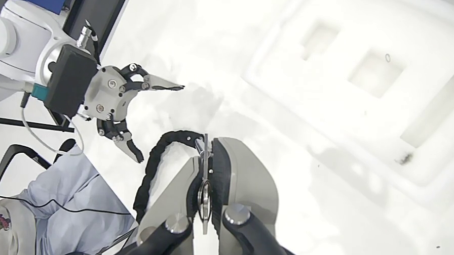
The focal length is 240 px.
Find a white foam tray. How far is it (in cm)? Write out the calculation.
Pixel: (406, 79)
Opposite edges: (343, 147), (443, 2)
Size in pixels = sqrt((443 - 343)^2 + (147 - 2)^2) = 176 px
Real size ≈ 21.0 cm
Distance from the camera = focal length * real size / size in pixels = 240 * 21.0 / 176 = 28.6 cm
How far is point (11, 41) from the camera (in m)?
0.303
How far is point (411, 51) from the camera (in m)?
0.287
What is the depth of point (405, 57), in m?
0.290
